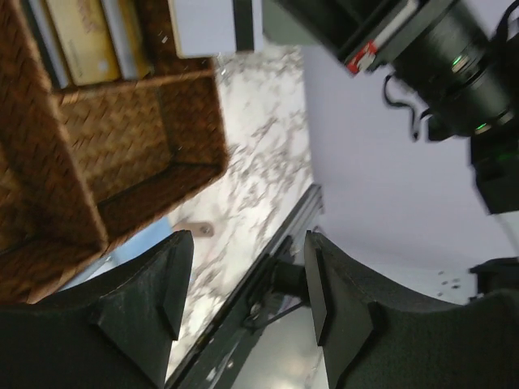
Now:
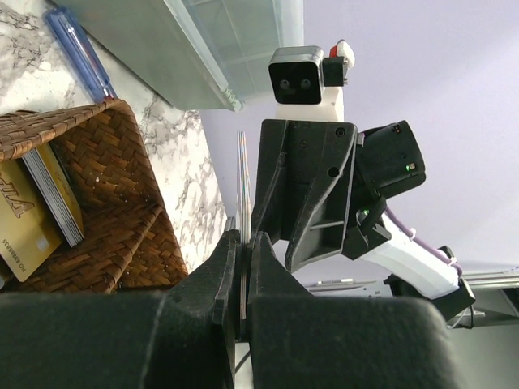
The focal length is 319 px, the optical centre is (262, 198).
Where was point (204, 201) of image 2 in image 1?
[288, 149]
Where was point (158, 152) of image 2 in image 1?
[244, 74]
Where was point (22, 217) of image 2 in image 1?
[90, 35]
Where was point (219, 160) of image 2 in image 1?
[315, 119]
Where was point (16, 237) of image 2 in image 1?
[81, 48]
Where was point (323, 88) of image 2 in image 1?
out of view
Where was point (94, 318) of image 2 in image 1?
on the gripper
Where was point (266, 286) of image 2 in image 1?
on the gripper
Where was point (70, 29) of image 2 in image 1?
out of view
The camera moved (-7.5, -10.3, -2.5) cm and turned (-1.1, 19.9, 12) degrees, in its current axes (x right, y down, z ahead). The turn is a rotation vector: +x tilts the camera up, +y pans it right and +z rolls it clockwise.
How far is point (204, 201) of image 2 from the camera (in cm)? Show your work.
Match in image 1: (288, 149)
Lens distortion: small
Corrected for the turn = (288, 149) rotated by (1.1, -19.9, -12) degrees = (164, 148)
Shift in y = 148 - 201 = -53 px
Pixels from centre = 148 - 198 = -50 px
Depth = (focal length * move down - pixels from centre * move ahead) / shift = (319 * (-10.3) - (-50) * (-2.5)) / (-53) = (-3285.7 - 125) / (-53) = -3410.7 / (-53) = 64.4 cm
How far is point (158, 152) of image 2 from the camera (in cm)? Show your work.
Match in image 1: (244, 74)
Lens distortion: small
Corrected for the turn = (244, 74) rotated by (1.1, -19.9, -12) degrees = (96, 73)
Shift in y = 73 - 152 = -79 px
Pixels from centre = 73 - 198 = -125 px
Depth = (focal length * move down - pixels from centre * move ahead) / shift = (319 * (-10.3) - (-125) * (-2.5)) / (-79) = (-3285.7 - 312.5) / (-79) = -3598.2 / (-79) = 45.5 cm
